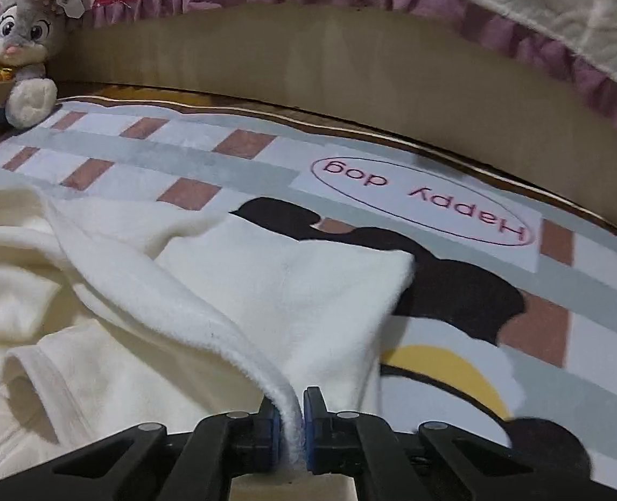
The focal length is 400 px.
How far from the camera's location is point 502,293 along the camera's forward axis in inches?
14.26

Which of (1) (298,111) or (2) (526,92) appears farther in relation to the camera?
(1) (298,111)

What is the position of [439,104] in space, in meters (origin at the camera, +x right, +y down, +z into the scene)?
(0.172, -0.198, 0.496)

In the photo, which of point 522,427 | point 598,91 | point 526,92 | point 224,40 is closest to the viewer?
point 522,427

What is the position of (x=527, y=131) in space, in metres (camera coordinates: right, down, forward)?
(0.276, -0.160, 0.447)

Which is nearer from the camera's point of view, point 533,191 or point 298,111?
point 533,191

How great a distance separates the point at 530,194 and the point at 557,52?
0.631ft

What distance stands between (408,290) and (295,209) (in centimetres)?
15.9

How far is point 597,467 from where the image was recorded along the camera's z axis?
9.28 inches

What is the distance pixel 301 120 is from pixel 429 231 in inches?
11.25

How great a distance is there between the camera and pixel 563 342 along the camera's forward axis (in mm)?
321

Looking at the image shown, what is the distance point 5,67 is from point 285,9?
0.635 m

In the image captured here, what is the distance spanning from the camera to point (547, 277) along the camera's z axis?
1.233ft

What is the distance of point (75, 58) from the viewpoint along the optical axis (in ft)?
2.635

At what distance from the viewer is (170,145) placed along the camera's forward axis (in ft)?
1.877

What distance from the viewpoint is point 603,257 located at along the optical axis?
0.395m

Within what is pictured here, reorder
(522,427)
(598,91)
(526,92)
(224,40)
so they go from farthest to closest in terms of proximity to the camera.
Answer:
(224,40) → (526,92) → (598,91) → (522,427)

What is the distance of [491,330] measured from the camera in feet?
1.095

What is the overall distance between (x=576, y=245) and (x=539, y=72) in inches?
8.23

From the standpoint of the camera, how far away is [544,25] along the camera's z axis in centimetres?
34.1

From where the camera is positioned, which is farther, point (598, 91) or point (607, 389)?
point (598, 91)

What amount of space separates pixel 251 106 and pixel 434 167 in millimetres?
318

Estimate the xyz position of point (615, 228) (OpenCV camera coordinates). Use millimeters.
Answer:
(412, -47, 430)
